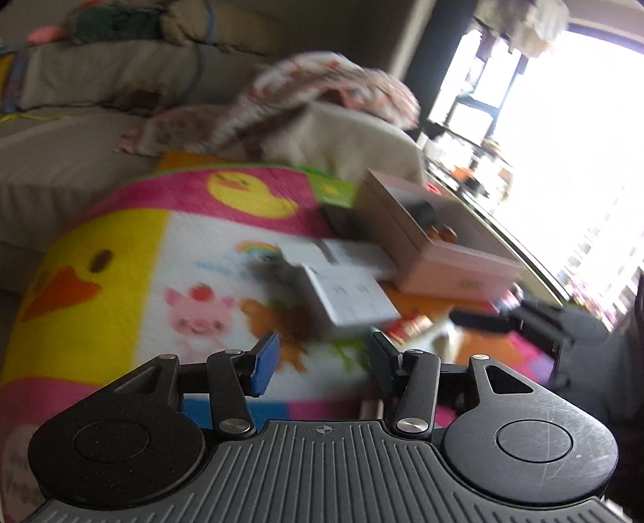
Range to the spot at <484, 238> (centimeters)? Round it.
That's 43 cm.
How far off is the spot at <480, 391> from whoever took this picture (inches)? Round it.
Somewhere near 3 in.
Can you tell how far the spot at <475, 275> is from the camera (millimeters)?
Close to 329 mm.
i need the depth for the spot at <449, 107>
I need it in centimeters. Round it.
Its depth is about 277 cm.
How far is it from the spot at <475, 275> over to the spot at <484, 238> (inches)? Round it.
Best guess: 5 in.
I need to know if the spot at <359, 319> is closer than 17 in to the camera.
yep
